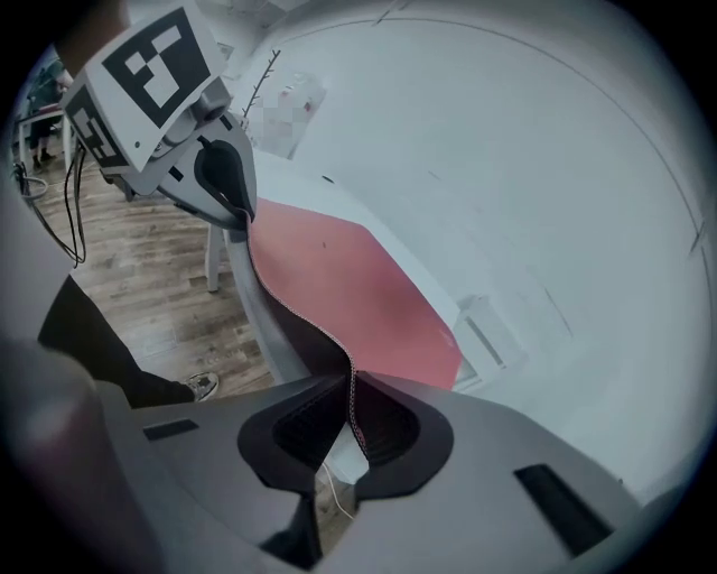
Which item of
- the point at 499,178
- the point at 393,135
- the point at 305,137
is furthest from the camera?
the point at 305,137

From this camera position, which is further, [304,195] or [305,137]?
[305,137]

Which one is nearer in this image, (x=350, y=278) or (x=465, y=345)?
(x=350, y=278)

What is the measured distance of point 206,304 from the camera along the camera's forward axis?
70.6 centimetres

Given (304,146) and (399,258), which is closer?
(399,258)

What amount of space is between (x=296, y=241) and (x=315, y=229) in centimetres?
7.9

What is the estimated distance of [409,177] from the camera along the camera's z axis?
700 millimetres

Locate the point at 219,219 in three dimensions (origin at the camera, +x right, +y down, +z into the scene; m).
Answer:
(-0.131, -0.064, 0.126)

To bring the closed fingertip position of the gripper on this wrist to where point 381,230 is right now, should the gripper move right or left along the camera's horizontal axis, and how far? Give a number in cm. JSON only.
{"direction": "right", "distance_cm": 9.1}

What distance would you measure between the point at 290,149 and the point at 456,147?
1.176 metres

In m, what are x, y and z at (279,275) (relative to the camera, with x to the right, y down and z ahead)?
(-0.085, -0.013, 0.173)

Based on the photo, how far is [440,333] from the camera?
297mm

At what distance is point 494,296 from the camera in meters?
0.599

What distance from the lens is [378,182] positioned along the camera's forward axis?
792mm

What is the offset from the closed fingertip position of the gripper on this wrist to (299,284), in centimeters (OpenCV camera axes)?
(-5.8, -5.6, 7.4)

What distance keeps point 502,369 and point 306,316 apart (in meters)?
0.861

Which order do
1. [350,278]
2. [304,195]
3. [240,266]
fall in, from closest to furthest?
[240,266] < [350,278] < [304,195]

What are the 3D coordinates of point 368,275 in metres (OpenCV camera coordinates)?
(0.016, -0.020, 0.280)

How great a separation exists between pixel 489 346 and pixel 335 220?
76.5cm

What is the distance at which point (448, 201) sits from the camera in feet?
2.079

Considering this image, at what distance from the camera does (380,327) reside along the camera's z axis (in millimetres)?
209

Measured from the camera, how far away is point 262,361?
72.8 cm

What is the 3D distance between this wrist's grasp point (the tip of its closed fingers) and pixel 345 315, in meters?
0.086

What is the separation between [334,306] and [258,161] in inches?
21.99

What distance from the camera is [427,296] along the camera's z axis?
0.438 metres

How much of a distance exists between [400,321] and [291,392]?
0.197 meters

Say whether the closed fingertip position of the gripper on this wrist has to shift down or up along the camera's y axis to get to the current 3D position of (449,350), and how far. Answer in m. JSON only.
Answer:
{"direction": "down", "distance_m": 0.064}
